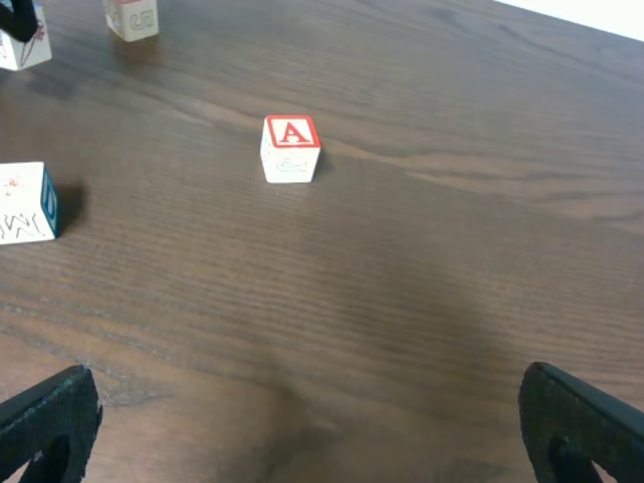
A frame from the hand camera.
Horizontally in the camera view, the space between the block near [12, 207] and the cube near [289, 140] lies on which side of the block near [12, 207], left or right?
Right.

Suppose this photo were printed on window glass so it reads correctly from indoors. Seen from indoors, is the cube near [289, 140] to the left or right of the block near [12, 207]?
Right.

